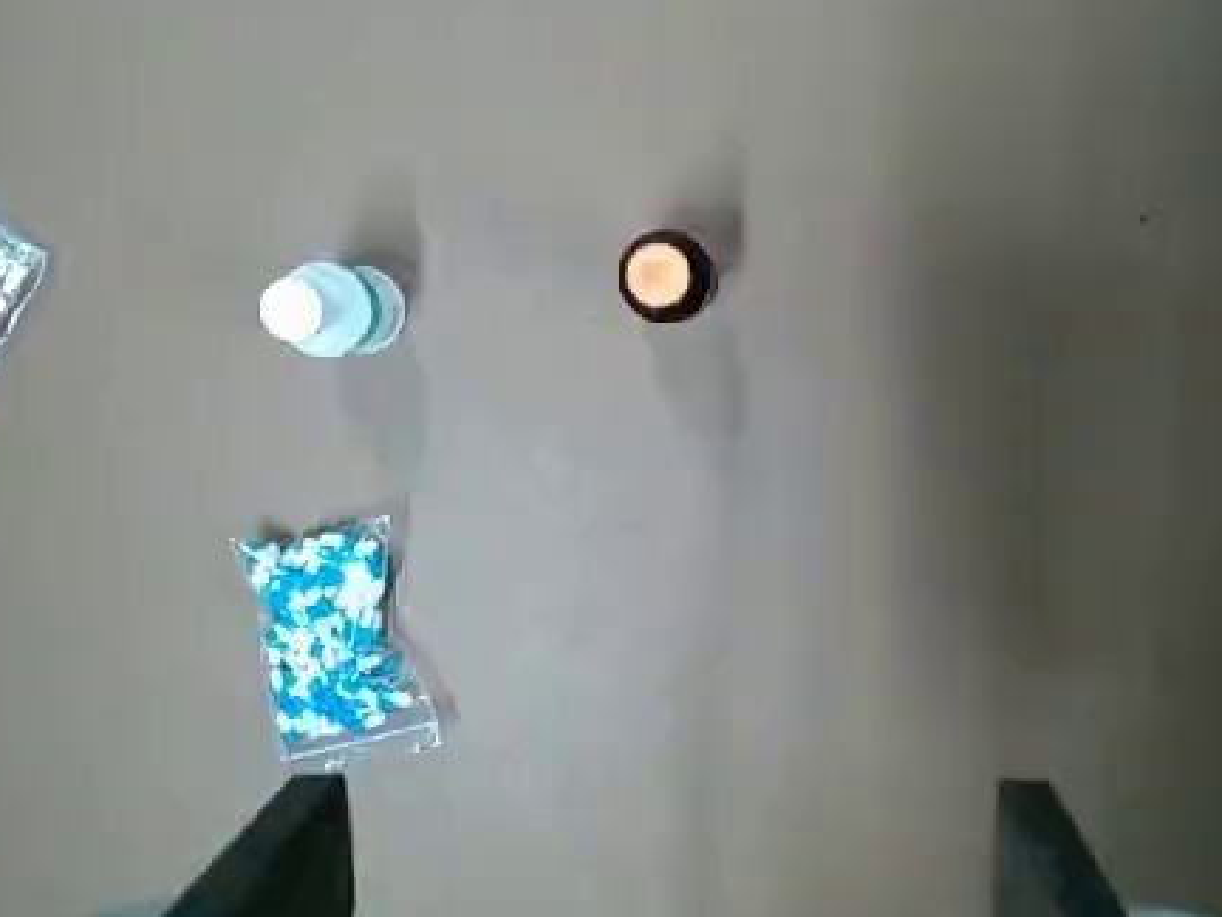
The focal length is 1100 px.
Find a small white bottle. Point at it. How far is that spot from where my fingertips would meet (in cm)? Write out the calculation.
Where the fingertips would meet: pixel (679, 796), depth ≈ 15.6 cm
Small white bottle: pixel (326, 309), depth ≈ 51.4 cm
Forward = object depth - fingertip depth = 51.4 - 15.6 = 35.8 cm
Right of the fingertips ≈ -18.5 cm
Down from the fingertips ≈ -11.2 cm
Distance = √(forward² + right² + down²) = √(35.8² + (-18.5)² + (-11.2)²) = 41.8 cm
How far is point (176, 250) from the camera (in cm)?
59.6
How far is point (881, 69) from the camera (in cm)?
57.9
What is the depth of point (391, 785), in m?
0.627
